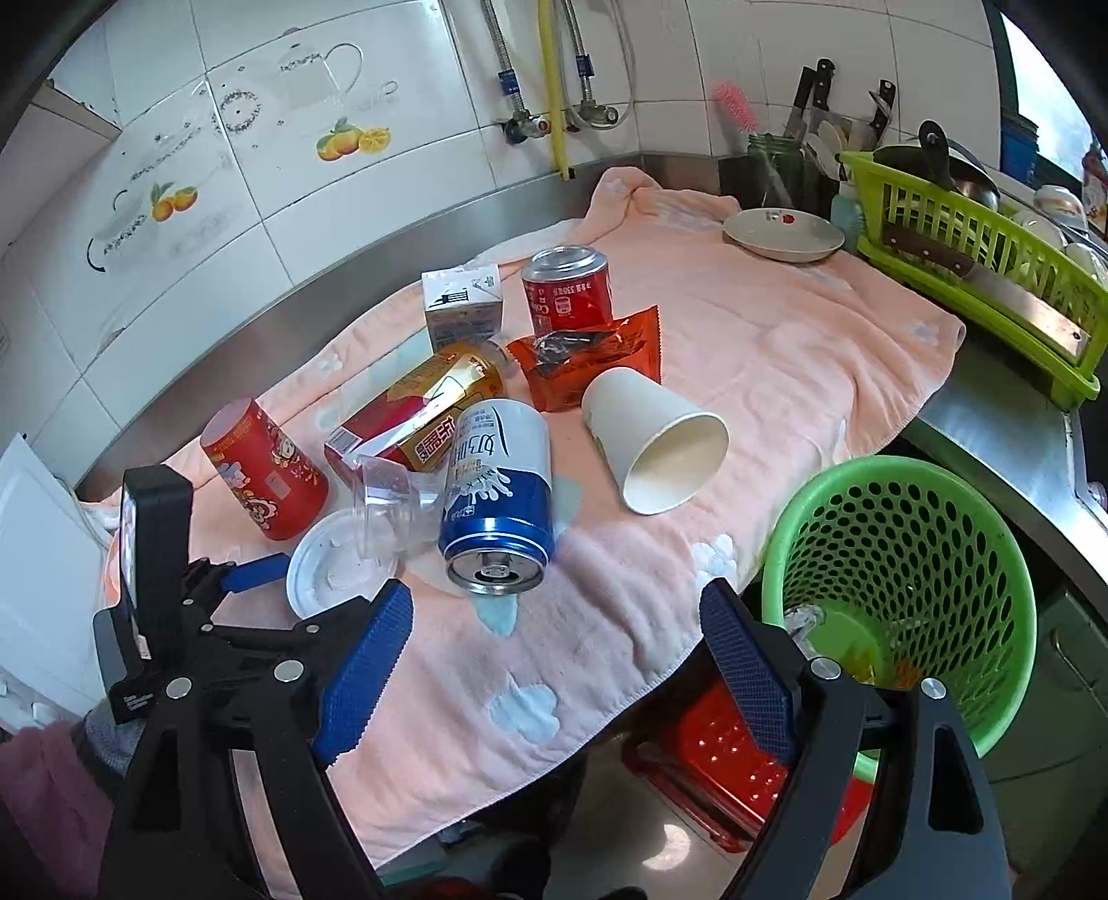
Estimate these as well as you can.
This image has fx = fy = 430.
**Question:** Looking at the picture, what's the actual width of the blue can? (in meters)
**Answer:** Roughly 0.059 m.

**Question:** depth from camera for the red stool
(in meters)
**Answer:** Roughly 0.372 m.

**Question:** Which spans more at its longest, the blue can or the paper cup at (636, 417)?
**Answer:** The blue can.

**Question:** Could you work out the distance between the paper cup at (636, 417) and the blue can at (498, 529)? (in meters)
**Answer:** Roughly 0.101 m.

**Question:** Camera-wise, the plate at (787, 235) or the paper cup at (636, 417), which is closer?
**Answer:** The paper cup.

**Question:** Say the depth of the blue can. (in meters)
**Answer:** Roughly 0.212 m.

